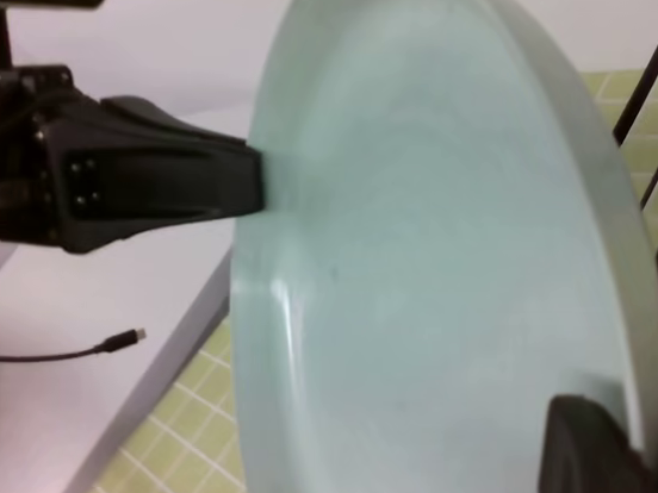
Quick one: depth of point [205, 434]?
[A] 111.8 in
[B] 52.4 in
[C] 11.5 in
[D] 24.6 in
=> D
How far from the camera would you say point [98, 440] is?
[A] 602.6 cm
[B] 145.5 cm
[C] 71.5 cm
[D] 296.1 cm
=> C
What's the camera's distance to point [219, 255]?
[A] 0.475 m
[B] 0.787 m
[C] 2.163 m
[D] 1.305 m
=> B
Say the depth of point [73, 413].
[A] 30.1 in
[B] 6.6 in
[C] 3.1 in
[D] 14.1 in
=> A
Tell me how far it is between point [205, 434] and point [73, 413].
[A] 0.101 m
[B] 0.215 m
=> B
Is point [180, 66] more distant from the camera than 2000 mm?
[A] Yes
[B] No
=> B
